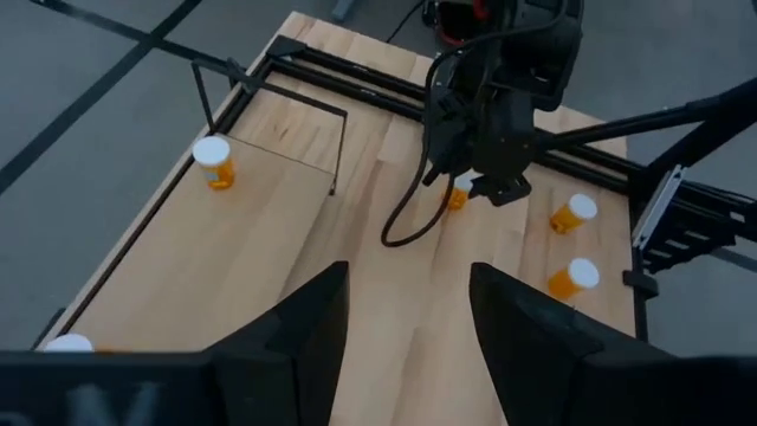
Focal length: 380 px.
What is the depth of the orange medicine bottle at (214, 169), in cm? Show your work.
Actual span ≈ 7.4 cm
Opposite edges: (209, 136), (217, 189)
Span in the image = √((217 - 209)² + (189 - 136)²) = 54 px
Distance from the camera = focal length × actual span / span in the image = 380 × 7.4 / 54 = 52.1 cm
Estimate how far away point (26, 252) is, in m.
1.291
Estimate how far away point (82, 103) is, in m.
1.603
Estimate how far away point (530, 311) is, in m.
0.075
